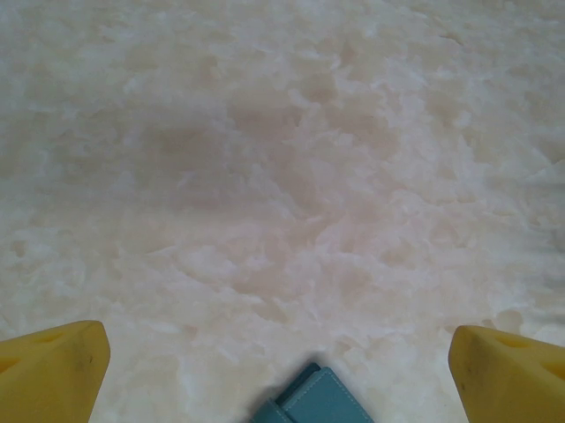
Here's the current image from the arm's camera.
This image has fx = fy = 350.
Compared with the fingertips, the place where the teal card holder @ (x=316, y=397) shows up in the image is lower.
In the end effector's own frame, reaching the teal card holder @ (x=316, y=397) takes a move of 27 mm right, 155 mm down and 96 mm forward.
